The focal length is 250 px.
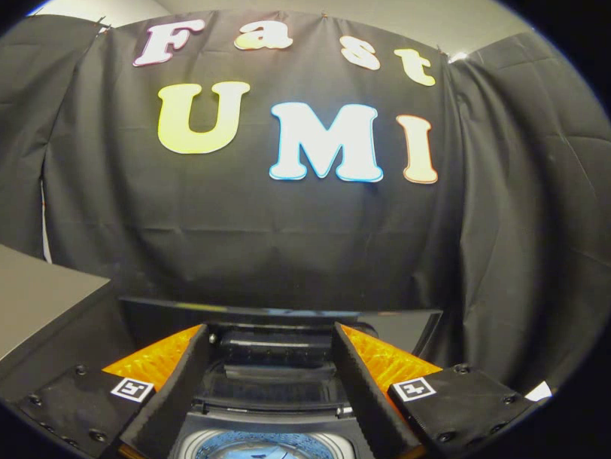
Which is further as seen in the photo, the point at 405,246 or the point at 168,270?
the point at 405,246

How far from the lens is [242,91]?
2.257 feet

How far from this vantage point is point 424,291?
0.856m

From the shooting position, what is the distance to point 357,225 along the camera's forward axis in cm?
77.8

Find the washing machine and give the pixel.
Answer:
(270, 402)

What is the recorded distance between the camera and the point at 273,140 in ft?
2.354

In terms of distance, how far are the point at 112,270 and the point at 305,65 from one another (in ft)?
3.622

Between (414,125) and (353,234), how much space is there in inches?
20.53

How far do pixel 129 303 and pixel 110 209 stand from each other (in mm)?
687

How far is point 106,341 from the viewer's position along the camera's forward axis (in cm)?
18.5

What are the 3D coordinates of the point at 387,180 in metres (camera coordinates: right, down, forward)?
(0.274, -0.185, 0.775)

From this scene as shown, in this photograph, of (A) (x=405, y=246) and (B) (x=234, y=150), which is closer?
(B) (x=234, y=150)

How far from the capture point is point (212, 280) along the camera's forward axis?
0.737 m

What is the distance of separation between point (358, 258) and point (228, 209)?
45.2 centimetres

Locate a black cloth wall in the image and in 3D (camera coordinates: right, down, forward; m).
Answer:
(254, 237), at (-0.154, 0.026, 0.739)

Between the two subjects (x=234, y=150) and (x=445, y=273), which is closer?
(x=234, y=150)

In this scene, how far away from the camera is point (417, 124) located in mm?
773

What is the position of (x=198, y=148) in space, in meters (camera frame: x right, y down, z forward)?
(-0.332, -0.297, 0.690)

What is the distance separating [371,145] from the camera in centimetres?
74.7

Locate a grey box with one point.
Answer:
(7,305)
